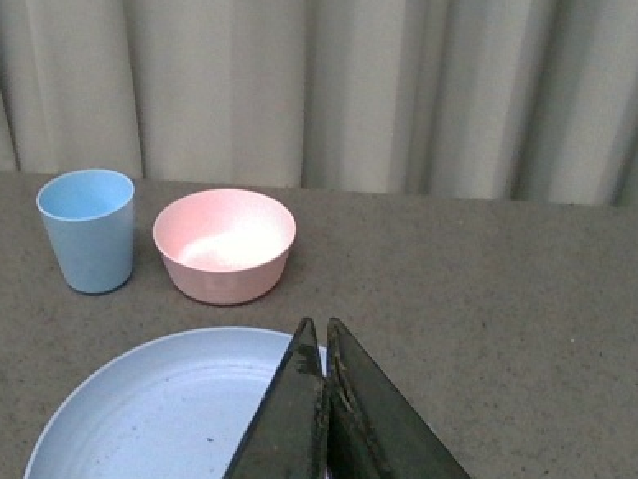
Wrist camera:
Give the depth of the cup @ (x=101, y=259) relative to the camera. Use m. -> 0.530
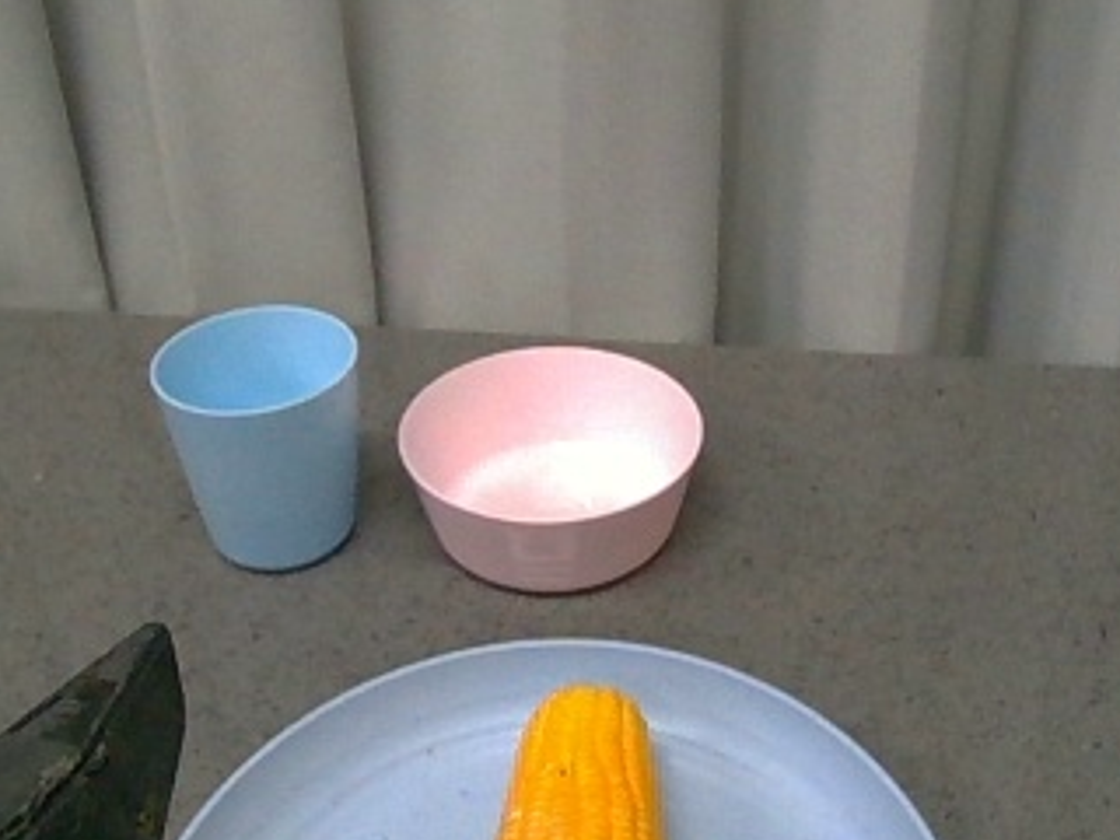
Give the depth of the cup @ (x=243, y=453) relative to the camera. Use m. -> 0.512
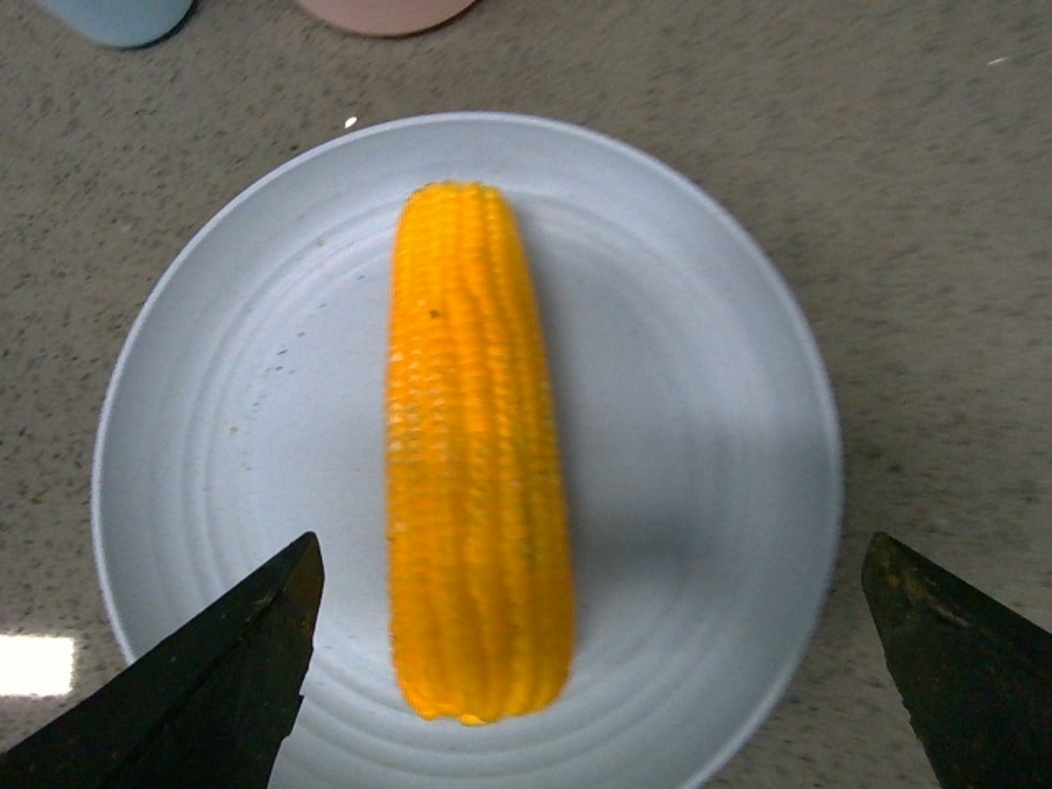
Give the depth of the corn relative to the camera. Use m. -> 0.163
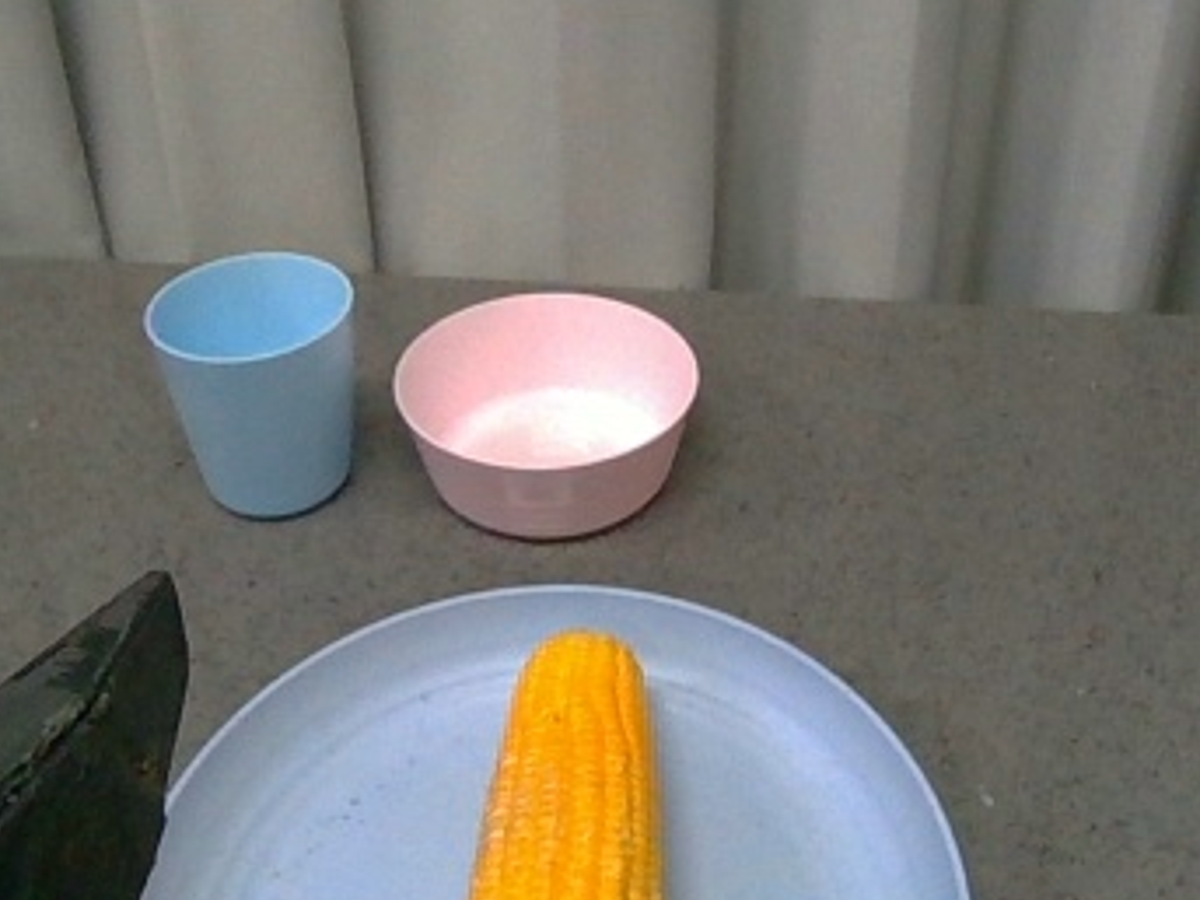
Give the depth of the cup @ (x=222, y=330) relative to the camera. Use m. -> 0.563
